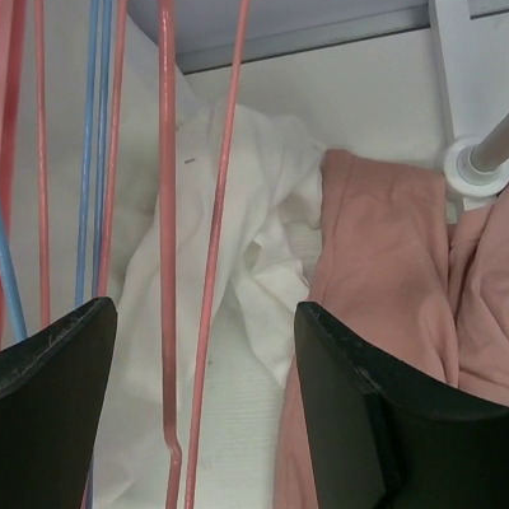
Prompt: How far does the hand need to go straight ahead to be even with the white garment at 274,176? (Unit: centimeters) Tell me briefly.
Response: Around 20.6 cm forward.

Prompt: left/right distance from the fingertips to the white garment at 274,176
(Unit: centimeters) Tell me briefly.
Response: 4.6 cm right.

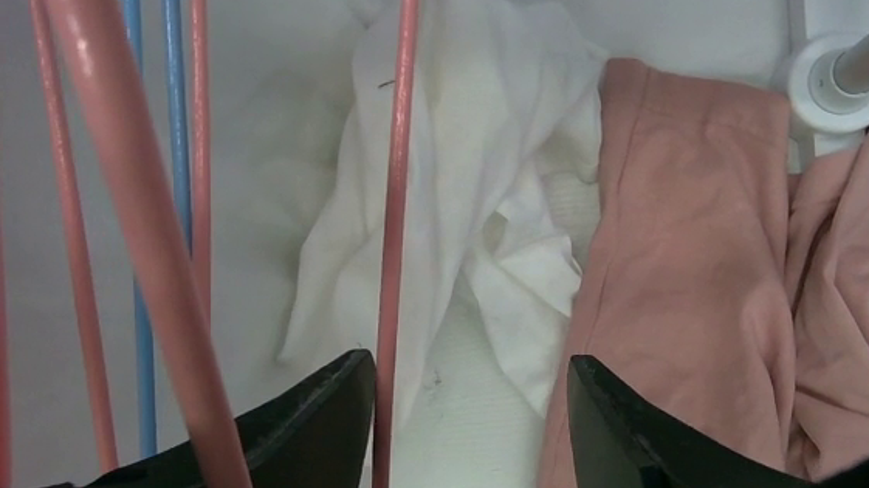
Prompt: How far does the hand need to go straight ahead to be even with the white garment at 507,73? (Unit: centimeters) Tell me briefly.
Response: Around 17.2 cm forward.

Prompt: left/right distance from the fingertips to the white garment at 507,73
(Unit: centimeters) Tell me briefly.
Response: 1.3 cm right.

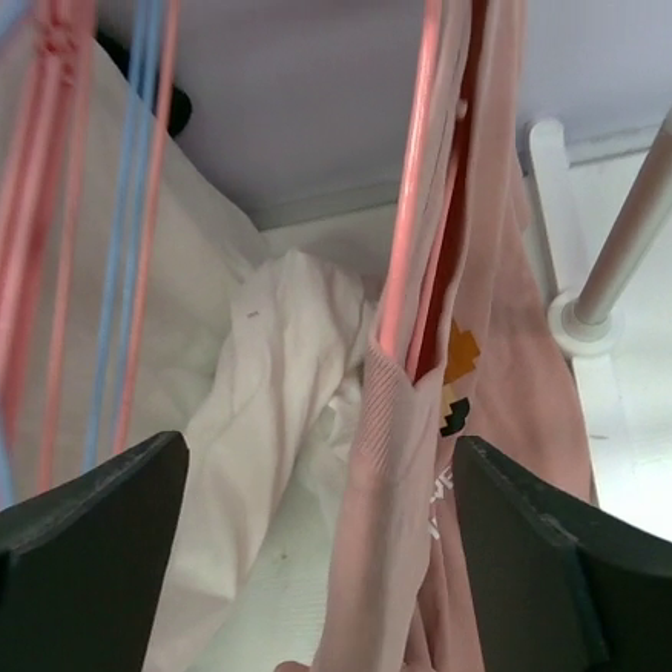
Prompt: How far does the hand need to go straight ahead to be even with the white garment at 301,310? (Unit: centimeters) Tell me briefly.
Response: Around 20.3 cm forward.

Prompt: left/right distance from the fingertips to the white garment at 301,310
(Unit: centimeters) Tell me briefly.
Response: 1.9 cm left.

